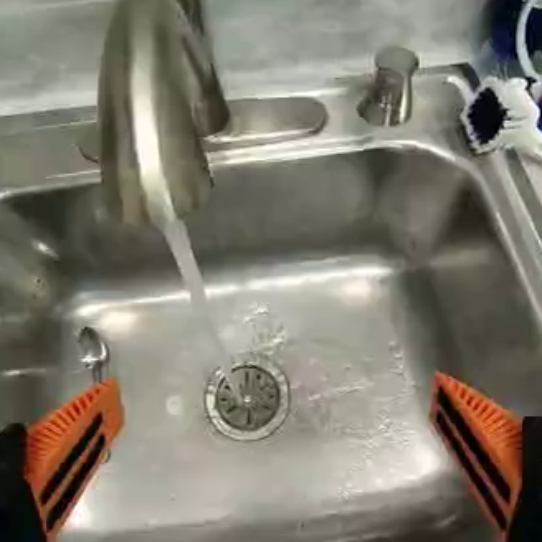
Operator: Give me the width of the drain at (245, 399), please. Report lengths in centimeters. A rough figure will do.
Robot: Looks like 11 centimeters.
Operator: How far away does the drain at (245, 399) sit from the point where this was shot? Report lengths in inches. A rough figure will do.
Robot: The drain at (245, 399) sits about 21 inches away.
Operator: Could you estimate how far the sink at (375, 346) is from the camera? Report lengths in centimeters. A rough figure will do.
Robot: It's about 54 centimeters away.
